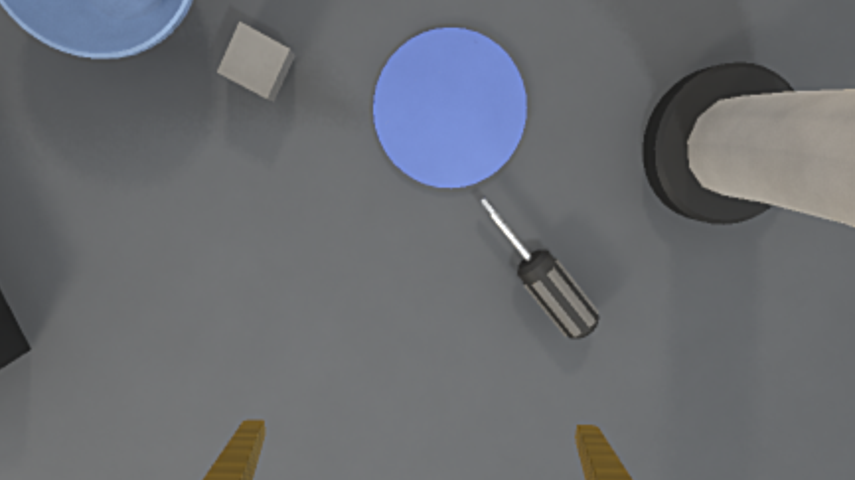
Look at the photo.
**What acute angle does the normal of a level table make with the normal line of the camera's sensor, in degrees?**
10

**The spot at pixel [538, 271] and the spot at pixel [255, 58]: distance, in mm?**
189

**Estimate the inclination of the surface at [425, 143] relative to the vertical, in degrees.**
90

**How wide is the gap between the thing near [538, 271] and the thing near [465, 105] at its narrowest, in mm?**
10

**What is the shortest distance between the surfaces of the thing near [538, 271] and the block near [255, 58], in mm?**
126

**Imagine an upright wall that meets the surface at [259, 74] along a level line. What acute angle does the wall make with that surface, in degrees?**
90

